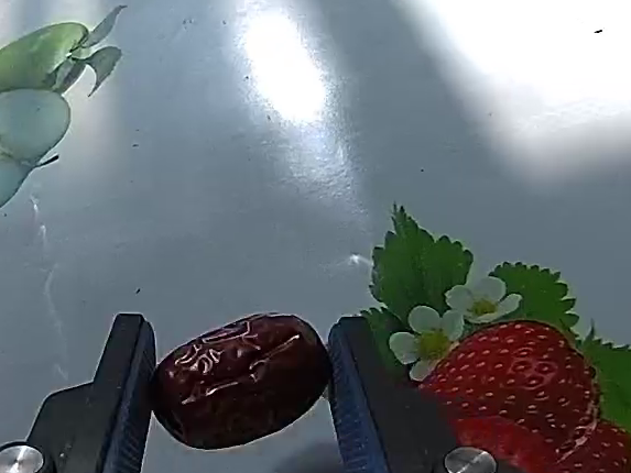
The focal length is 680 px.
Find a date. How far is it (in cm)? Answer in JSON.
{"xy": [241, 380], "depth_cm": 10.8}
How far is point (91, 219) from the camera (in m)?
0.190
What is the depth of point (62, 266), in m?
0.182
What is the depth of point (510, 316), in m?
0.134
